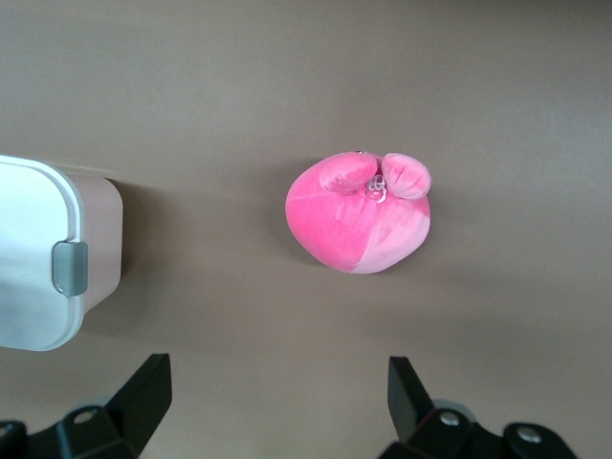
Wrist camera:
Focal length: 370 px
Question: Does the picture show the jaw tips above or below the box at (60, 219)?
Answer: below

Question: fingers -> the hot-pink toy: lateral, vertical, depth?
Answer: 6.7 centimeters right / 5.6 centimeters up / 24.8 centimeters forward

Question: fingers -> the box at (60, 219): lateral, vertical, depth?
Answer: 27.2 centimeters left / 4.3 centimeters up / 26.8 centimeters forward

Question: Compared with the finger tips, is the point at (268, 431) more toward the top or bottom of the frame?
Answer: bottom

